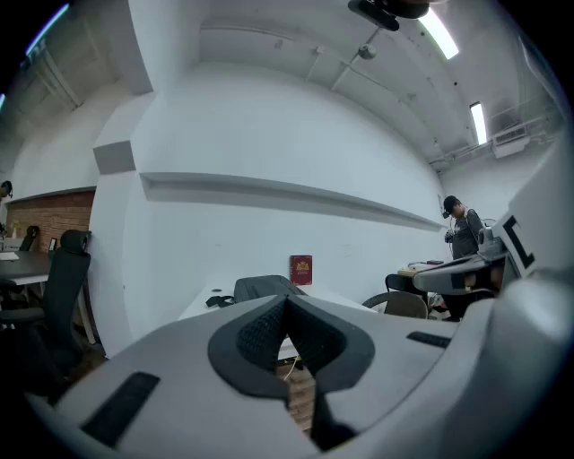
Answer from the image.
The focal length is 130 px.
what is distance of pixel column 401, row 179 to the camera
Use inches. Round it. 58 inches
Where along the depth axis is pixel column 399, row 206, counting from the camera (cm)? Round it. 136 centimeters
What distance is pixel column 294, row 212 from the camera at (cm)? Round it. 109 centimeters
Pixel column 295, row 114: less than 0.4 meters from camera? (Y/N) N
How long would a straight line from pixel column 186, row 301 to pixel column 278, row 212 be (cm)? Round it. 95 centimeters
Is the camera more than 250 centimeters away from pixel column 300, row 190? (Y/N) N
